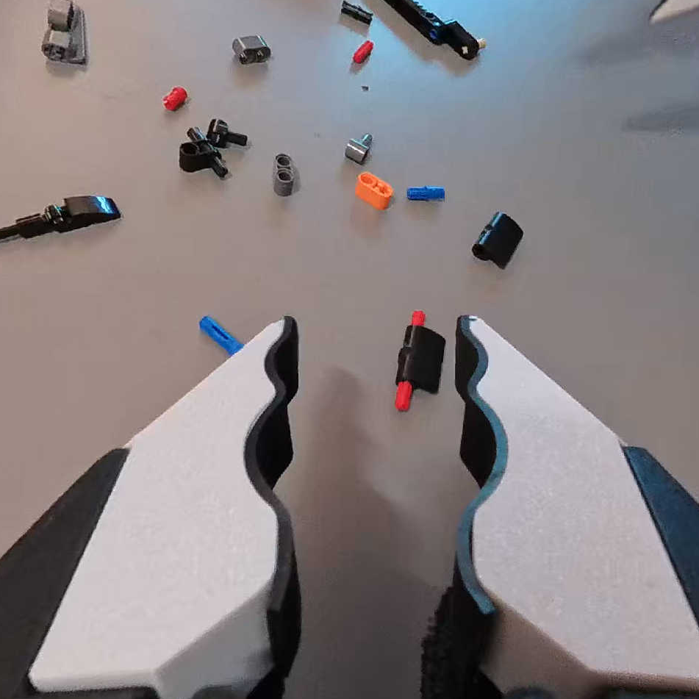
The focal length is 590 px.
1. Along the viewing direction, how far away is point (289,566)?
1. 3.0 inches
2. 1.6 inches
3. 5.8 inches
1. 3.0 inches
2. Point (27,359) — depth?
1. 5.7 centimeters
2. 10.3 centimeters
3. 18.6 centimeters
3. 18.6 centimeters
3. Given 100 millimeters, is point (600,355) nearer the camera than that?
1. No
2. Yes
1. No
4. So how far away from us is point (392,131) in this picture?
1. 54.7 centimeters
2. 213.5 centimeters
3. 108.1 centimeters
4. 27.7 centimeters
4. 27.7 centimeters
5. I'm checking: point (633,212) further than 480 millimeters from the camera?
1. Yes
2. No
2. No
